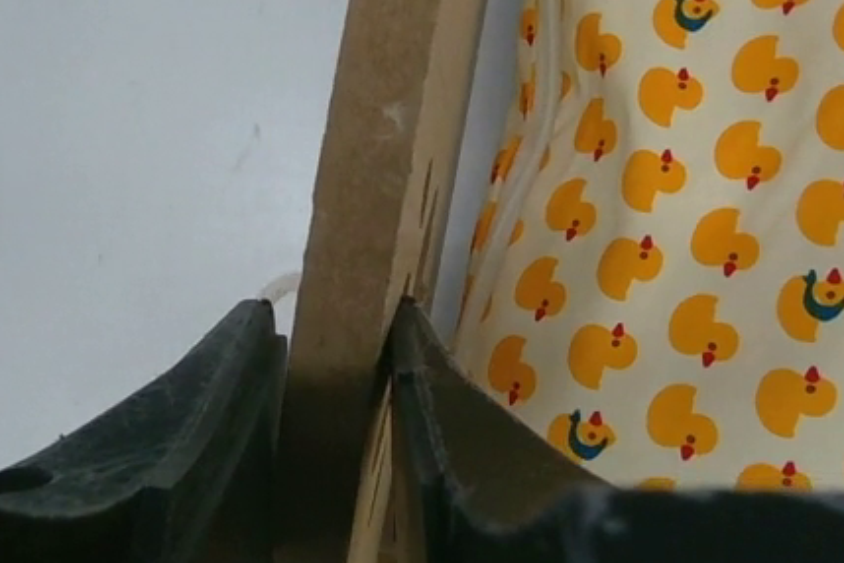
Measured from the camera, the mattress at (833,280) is 25.9 centimeters away.
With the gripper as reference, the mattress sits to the right.
